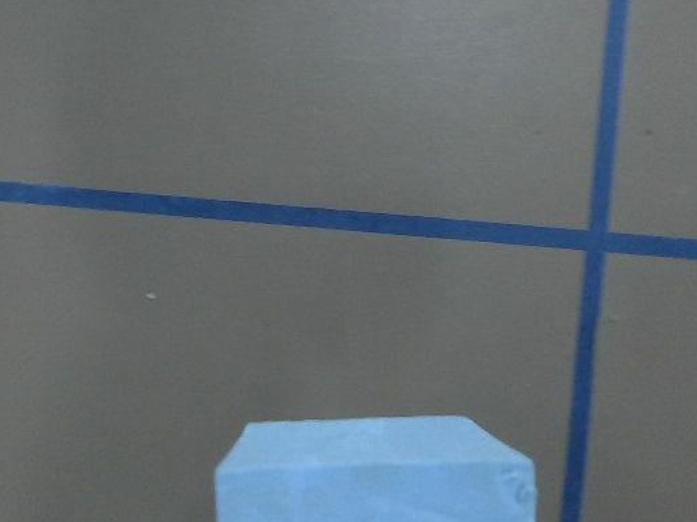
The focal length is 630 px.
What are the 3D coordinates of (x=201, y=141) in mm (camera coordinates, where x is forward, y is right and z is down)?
(310, -73, -60)

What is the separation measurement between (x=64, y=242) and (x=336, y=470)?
8.26 inches

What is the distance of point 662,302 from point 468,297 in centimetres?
9.6

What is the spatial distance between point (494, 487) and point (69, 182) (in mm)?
246

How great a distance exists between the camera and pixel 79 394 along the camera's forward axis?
0.300 meters

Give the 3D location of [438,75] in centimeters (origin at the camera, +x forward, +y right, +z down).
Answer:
(31.9, 4.5, -9.3)

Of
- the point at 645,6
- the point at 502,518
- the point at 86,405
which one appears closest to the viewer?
the point at 502,518

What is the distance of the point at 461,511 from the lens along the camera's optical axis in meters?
0.158

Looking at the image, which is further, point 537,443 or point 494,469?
point 537,443

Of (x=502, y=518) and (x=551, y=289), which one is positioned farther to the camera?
(x=551, y=289)

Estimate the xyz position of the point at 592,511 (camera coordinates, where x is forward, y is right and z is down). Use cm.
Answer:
(31.0, 11.6, 12.0)

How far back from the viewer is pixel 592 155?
321mm

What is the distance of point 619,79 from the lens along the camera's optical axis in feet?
1.065

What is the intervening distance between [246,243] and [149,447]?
109 millimetres

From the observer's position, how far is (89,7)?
0.310m

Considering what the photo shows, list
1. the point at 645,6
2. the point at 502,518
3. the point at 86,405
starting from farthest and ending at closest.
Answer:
the point at 645,6 > the point at 86,405 > the point at 502,518

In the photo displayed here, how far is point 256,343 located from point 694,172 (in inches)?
9.23

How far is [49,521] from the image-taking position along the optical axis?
11.63 inches

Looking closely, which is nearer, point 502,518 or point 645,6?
point 502,518

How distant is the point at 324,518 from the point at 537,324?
0.189 meters

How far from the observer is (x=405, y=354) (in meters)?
0.309

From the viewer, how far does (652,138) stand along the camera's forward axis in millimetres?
324

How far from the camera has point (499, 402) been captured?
31.0 cm
